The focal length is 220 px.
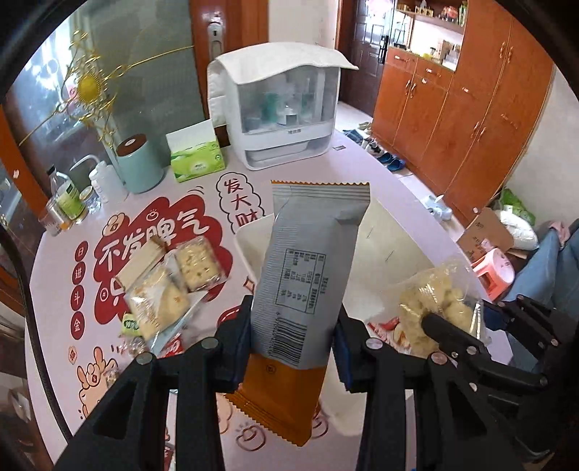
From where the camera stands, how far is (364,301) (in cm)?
34.4

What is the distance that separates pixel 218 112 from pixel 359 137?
74.15 inches

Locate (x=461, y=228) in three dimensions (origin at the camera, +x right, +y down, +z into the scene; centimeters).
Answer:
(141.1, -13.7, 139.9)

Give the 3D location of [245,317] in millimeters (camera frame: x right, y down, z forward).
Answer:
(-20, 33, 97)

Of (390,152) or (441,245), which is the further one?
(390,152)

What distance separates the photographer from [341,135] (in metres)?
0.65

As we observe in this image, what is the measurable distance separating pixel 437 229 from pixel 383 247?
0.19m

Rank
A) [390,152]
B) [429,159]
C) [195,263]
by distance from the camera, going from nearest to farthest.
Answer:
[195,263]
[429,159]
[390,152]

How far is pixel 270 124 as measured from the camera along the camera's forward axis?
0.43 m

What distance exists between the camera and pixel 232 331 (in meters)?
0.09

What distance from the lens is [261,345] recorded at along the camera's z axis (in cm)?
9.2

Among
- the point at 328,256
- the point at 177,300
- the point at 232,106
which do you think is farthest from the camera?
the point at 232,106

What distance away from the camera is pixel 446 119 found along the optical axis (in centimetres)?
116.3

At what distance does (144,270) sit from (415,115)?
2.04 m

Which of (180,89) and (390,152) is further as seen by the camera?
(390,152)

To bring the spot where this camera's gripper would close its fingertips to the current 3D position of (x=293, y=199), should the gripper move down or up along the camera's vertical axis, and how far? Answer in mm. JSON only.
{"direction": "up", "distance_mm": 56}

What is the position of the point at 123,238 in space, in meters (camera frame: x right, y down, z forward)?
(-0.376, -0.016, 0.408)

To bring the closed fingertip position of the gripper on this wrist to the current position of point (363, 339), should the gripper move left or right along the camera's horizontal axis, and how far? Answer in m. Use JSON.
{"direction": "right", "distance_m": 0.030}

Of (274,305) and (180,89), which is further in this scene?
(180,89)

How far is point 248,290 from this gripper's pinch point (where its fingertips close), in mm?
237

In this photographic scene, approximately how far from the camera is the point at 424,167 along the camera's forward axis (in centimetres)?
158.0

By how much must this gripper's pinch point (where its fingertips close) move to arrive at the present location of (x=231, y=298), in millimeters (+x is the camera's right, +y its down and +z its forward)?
(-92, 51, 216)

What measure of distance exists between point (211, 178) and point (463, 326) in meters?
0.55

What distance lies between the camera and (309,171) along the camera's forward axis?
52.9cm

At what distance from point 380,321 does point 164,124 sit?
27.02 inches

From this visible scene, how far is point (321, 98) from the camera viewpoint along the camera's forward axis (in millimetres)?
428

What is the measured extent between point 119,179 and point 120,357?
17.21 inches
